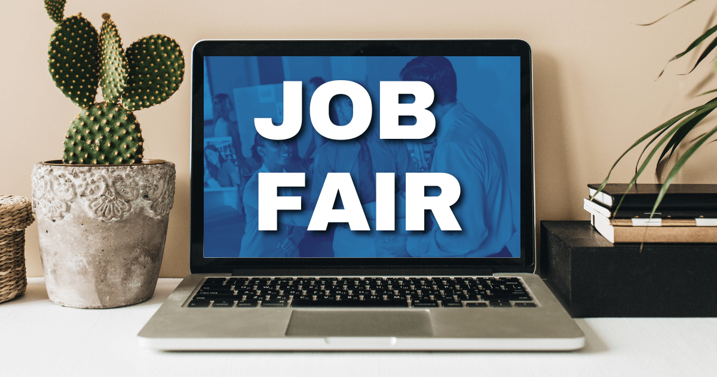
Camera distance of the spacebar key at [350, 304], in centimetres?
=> ~41.6 centimetres.
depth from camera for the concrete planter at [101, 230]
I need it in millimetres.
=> ~431 millimetres.
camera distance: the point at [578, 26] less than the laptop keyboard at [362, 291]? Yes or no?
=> No.
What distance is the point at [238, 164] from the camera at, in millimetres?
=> ~513 millimetres.
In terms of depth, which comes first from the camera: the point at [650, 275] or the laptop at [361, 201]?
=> The point at [650, 275].
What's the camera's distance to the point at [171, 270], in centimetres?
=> ~56.3 centimetres.
